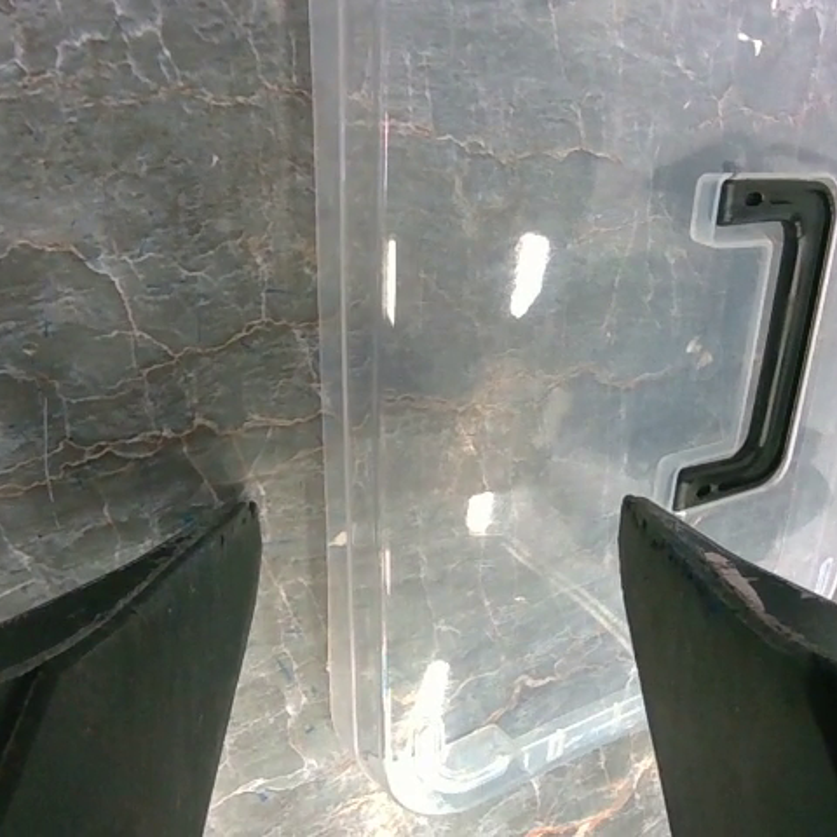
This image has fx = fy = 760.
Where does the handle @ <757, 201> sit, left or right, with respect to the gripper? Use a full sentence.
Relative to the gripper, the handle @ <757, 201> is on the right.
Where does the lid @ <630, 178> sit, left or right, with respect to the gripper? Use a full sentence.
Relative to the gripper, the lid @ <630, 178> is on the right.
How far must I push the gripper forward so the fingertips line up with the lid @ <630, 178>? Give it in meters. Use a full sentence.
Only counting the approach direction, the lid @ <630, 178> is forward of the fingertip plane by 0.073m.
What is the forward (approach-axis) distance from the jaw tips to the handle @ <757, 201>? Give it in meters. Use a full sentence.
The fingertips would draw level with the handle @ <757, 201> after a forward move of 0.089m.
